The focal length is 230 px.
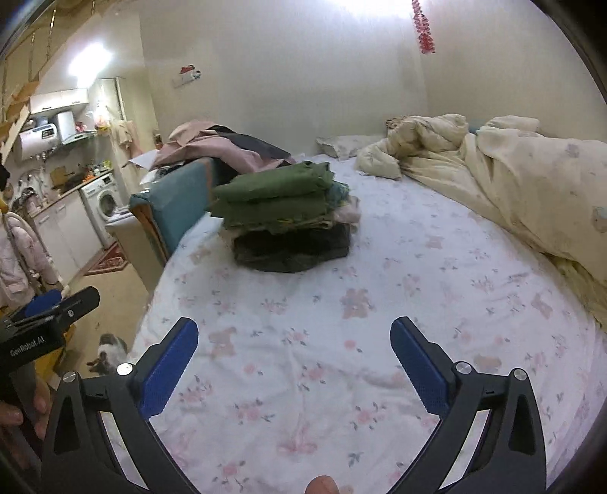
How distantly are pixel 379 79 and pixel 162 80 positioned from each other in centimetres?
163.2

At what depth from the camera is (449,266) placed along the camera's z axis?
40.8cm

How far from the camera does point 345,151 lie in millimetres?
1289

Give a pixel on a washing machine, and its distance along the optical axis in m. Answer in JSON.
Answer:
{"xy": [104, 198], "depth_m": 2.082}

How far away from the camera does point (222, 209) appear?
0.490 meters

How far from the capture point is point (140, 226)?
759 mm

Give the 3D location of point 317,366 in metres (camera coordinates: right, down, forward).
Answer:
(0.035, 0.162, 0.305)

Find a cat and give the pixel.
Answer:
(107, 349)

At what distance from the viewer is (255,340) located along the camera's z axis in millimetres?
360

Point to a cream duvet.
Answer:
[511,182]

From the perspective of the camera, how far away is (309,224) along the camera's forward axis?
0.501 meters

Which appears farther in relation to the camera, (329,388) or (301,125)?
(301,125)

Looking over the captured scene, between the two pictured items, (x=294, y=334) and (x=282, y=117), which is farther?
(x=282, y=117)

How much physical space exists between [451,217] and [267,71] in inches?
58.66

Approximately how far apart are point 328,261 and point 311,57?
60.73 inches

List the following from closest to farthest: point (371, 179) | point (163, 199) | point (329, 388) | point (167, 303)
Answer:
point (329, 388) < point (167, 303) < point (163, 199) < point (371, 179)

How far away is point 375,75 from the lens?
1252 millimetres

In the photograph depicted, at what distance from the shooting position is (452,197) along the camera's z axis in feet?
2.119

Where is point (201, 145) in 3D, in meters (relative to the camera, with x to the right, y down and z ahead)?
(-0.418, -0.490, 0.931)

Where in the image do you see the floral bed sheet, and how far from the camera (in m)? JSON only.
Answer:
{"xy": [360, 323], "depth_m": 0.359}

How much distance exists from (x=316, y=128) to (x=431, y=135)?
0.913 metres
